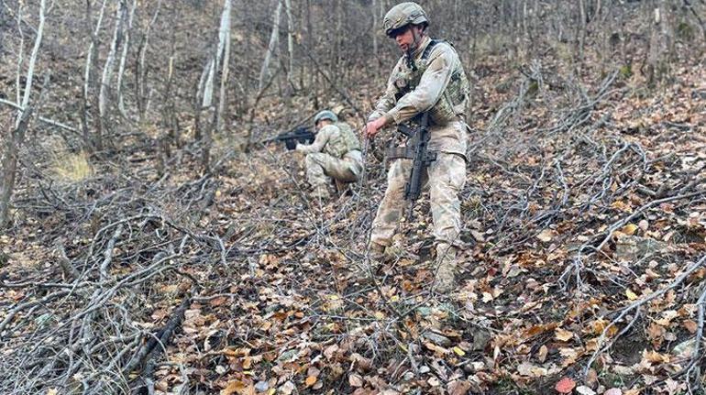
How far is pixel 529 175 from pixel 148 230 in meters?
4.00

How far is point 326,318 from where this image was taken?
3861 millimetres

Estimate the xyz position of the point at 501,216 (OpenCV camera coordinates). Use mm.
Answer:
(1320, 171, 5180)

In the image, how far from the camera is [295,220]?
6.08m

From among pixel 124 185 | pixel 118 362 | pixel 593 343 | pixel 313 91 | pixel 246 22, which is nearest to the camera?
pixel 593 343

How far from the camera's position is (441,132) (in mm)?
4344

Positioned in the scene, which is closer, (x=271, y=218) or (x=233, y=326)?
(x=233, y=326)

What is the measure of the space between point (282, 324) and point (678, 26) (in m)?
10.5

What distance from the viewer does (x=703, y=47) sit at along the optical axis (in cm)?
1025

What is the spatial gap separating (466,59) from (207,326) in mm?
8879

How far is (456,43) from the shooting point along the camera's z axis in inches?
465

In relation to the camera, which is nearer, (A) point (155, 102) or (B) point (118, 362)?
(B) point (118, 362)

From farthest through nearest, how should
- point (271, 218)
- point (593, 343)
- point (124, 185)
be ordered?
point (124, 185)
point (271, 218)
point (593, 343)

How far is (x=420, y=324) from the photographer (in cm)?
360

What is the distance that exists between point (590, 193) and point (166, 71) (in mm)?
12194

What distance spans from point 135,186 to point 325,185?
8.13 feet

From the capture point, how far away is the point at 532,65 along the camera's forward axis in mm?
10555

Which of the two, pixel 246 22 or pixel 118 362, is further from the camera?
pixel 246 22

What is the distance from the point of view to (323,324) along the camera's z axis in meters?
3.87

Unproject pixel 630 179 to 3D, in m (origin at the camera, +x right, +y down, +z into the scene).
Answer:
(2.45, -0.16, 5.18)

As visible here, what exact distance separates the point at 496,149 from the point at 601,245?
10.9ft

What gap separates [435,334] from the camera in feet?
11.5

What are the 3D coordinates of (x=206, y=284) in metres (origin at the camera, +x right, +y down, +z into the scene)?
(-1.19, 0.71, 4.74)
